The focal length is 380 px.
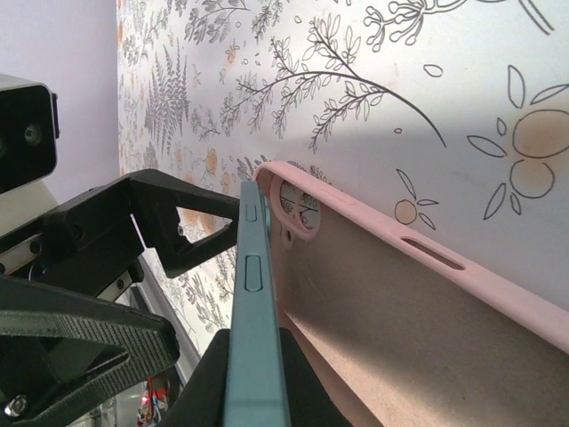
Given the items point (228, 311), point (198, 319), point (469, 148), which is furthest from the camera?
point (198, 319)

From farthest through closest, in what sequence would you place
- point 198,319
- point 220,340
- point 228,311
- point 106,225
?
point 198,319 → point 228,311 → point 106,225 → point 220,340

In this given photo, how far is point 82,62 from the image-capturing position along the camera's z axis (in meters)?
0.57

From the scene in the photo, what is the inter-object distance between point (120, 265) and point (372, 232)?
0.15 metres

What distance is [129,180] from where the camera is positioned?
0.21m

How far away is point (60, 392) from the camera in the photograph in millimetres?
130

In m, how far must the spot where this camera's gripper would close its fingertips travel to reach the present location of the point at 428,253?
0.06

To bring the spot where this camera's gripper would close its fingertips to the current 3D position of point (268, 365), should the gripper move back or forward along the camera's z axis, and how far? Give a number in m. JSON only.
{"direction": "back", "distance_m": 0.026}

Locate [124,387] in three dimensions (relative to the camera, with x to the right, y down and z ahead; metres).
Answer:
(-0.053, 0.058, 0.122)

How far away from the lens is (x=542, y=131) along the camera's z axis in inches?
3.53

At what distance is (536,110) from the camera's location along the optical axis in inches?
3.57

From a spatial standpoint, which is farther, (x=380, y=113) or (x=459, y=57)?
(x=380, y=113)

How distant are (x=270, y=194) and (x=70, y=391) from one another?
0.11 metres

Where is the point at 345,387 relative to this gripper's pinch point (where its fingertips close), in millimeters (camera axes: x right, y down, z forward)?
(29, 31, 51)

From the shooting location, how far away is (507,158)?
96mm

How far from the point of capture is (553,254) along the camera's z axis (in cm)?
9.0

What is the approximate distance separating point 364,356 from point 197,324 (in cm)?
20.0

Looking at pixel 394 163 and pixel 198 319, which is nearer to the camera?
pixel 394 163

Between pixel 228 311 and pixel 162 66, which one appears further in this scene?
pixel 162 66

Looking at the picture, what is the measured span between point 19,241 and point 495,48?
194 millimetres

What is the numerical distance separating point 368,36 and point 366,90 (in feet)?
0.06

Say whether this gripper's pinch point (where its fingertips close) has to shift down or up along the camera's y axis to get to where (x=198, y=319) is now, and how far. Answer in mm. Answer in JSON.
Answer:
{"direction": "down", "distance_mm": 51}

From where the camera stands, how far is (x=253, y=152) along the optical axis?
206 millimetres

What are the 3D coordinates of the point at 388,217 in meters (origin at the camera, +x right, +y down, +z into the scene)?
(0.034, 0.001, 0.128)

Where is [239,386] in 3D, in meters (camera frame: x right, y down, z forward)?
(-0.008, 0.030, 0.065)

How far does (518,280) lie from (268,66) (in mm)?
142

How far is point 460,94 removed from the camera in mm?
106
